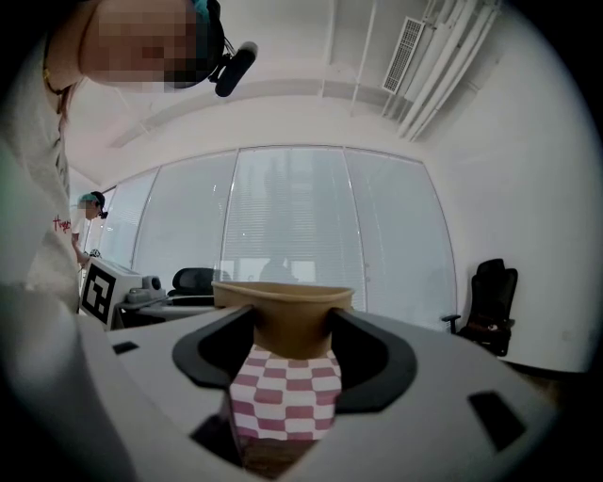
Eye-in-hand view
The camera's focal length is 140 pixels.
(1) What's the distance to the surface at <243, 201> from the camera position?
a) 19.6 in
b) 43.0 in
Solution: b
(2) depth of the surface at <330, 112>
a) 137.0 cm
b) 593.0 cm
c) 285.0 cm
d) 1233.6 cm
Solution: a
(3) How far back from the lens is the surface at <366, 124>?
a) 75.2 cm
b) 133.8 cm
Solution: b
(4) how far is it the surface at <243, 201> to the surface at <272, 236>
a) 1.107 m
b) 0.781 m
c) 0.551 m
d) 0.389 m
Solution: d
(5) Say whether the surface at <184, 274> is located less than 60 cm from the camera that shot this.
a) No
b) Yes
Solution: a
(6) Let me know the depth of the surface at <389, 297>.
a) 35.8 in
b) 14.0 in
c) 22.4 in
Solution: a
